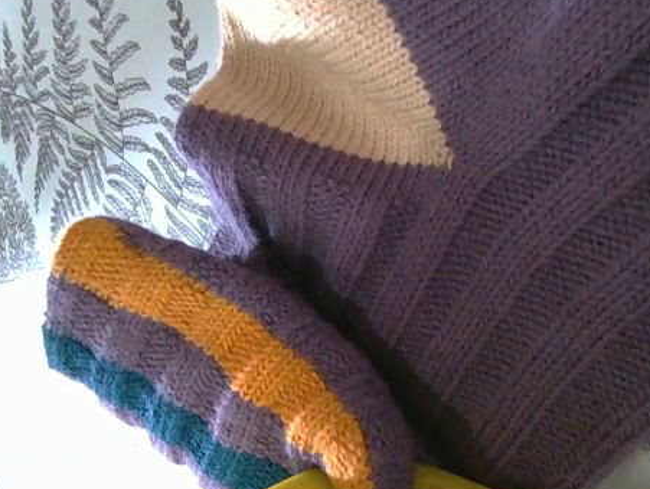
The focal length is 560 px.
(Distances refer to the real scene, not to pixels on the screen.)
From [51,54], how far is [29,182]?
4.4cm

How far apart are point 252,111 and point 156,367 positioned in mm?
43

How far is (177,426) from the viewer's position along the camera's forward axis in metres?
0.090

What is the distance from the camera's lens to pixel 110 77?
0.151 meters

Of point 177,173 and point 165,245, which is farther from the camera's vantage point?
point 177,173

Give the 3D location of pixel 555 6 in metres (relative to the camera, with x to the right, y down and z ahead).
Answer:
(0.028, -0.029, 0.068)

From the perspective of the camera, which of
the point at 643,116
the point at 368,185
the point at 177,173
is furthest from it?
the point at 177,173

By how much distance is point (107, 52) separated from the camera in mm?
150

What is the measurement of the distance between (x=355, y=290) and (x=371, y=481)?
0.030 metres

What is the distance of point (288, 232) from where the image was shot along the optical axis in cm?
9.2

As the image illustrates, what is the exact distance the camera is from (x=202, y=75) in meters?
0.127

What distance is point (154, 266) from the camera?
0.089 metres

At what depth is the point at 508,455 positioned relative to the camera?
0.079 m

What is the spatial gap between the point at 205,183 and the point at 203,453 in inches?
1.75

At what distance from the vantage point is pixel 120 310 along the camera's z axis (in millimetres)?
89

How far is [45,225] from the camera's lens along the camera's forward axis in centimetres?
18.7

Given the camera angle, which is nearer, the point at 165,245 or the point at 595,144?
the point at 595,144

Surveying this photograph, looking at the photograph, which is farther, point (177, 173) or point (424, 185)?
point (177, 173)

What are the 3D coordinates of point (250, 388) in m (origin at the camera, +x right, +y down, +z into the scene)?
(-0.011, 0.021, 0.083)

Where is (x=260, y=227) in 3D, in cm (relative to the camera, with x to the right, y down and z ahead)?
(-1.1, -0.3, 9.6)

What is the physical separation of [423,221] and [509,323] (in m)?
0.019

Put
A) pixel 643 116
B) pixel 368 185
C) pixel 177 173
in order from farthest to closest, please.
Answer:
pixel 177 173
pixel 368 185
pixel 643 116
